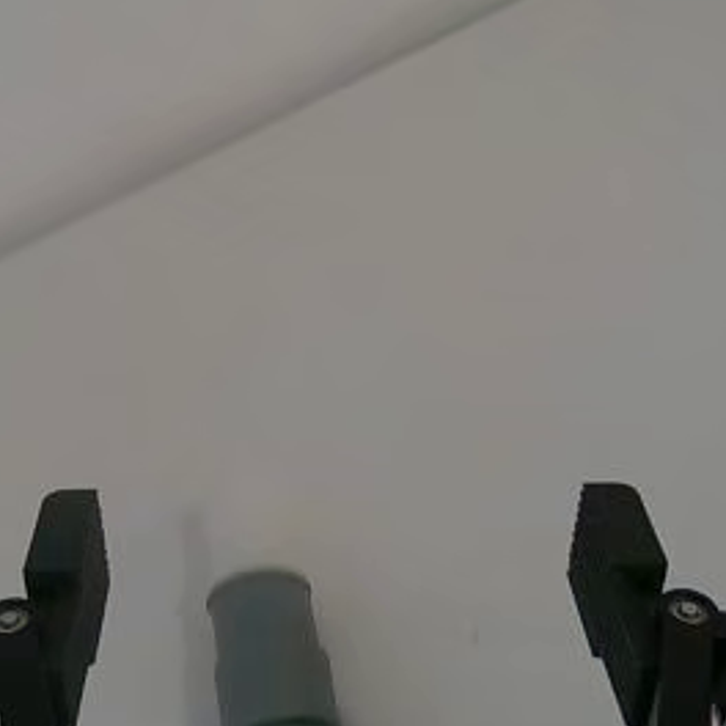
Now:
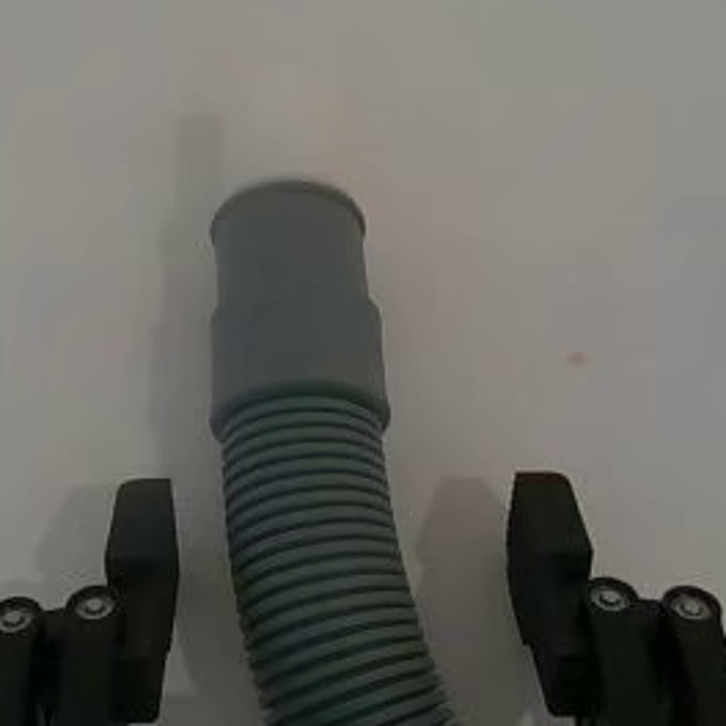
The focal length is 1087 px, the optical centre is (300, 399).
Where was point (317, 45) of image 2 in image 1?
[256, 446]
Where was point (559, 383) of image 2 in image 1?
[459, 672]
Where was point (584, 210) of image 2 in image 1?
[459, 536]
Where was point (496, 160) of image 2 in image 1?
[392, 510]
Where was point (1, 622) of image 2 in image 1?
on the gripper
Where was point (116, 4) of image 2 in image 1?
[113, 442]
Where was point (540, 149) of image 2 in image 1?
[422, 495]
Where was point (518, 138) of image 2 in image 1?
[405, 490]
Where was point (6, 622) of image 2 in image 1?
on the gripper
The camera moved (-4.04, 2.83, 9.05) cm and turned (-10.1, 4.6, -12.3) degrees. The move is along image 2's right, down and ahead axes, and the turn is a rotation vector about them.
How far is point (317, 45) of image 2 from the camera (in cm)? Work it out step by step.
In image 1: (256, 446)
Lens distortion: small
Without the rotation = (256, 446) rotated by (10.1, -4.6, 12.3) degrees = (179, 234)
Parallax in y = 234 - 45 = 189 px
Pixels from centre = 234 - 399 = -165 px
Depth = (focal length * move down - pixels from centre * move ahead) / parallax = (1087 * 2.83 - (-165) * 9.05) / 189 = (3076.21 - (-1493.25)) / 189 = 4569.46 / 189 = 24.2 cm
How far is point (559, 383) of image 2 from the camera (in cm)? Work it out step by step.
In image 1: (459, 672)
Lens distortion: small
Without the rotation = (459, 672) rotated by (10.1, -4.6, 12.3) degrees = (328, 492)
Parallax in x = 328 - 559 = -231 px
Pixels from centre = 328 - 300 = 28 px
Depth = (focal length * move right - pixels from centre * move ahead) / parallax = (1087 * (-4.04) - 28 * 9.05) / (-231) = (-4391.48 - 253.4) / (-231) = -4644.88 / (-231) = 20.1 cm
